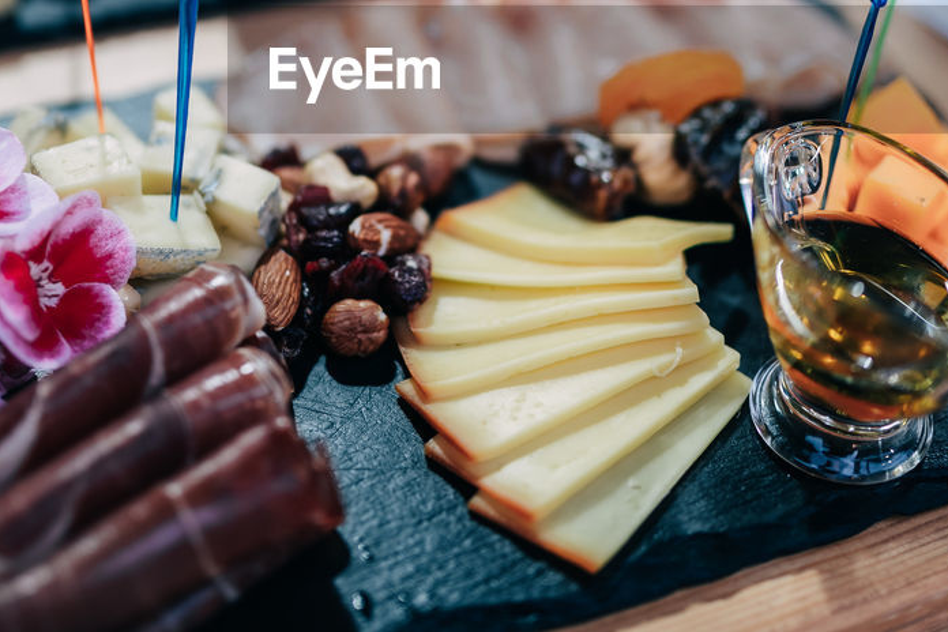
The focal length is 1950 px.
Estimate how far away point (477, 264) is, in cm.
45.5
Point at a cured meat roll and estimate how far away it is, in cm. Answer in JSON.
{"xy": [86, 482], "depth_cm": 36.7}
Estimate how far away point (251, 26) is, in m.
0.558
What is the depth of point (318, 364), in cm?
43.4
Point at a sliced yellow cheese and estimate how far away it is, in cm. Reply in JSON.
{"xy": [552, 392], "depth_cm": 41.9}
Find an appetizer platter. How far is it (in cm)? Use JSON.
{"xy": [382, 352], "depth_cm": 43.8}
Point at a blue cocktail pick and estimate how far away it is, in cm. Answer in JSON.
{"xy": [185, 51], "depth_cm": 42.5}
